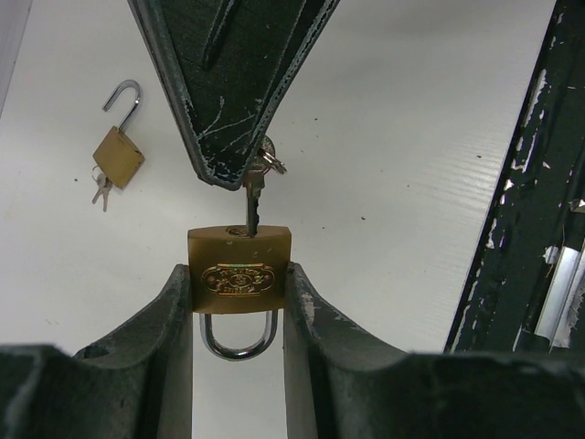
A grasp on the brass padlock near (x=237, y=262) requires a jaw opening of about 3 centimeters.
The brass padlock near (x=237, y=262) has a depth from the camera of 14 centimeters.
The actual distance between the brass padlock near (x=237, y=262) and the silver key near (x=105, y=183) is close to 42 centimeters.
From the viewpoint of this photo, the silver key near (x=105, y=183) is 51 centimeters away.
